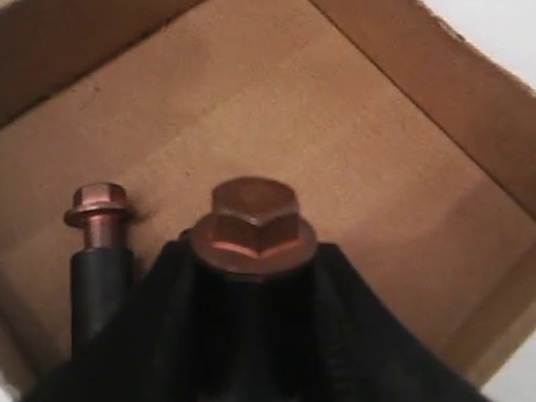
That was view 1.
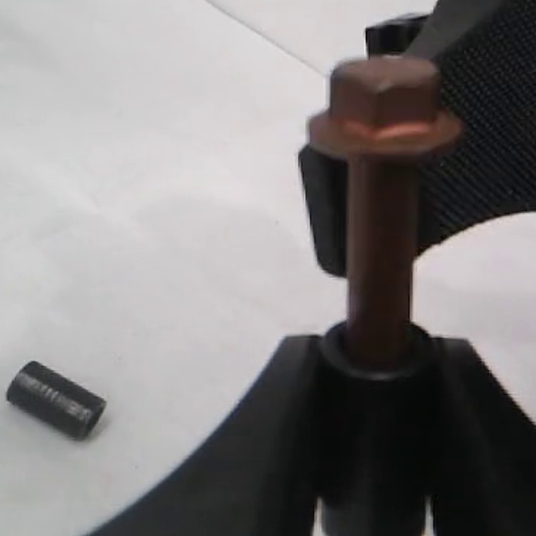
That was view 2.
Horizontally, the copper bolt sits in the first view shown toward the left.
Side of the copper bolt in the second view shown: right.
